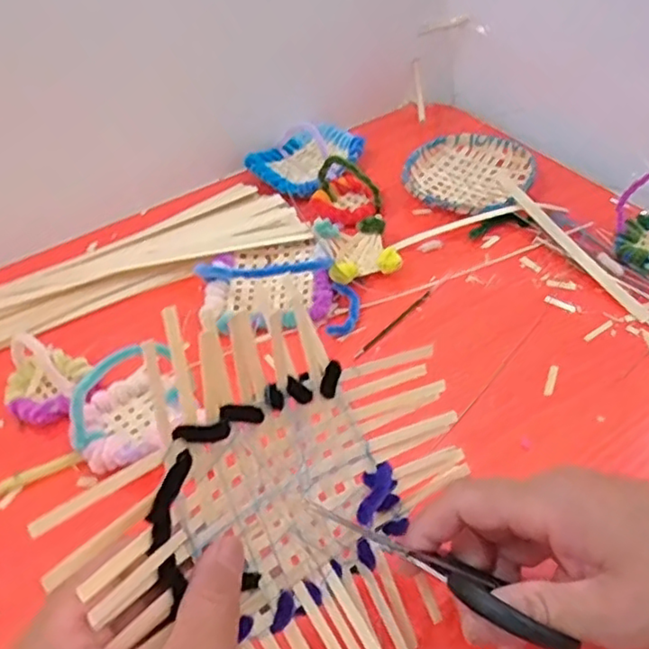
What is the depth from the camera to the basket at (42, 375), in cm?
40.7
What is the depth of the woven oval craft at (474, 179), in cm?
55.9
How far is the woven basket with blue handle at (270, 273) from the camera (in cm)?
46.0
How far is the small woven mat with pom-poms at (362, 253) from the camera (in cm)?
48.6
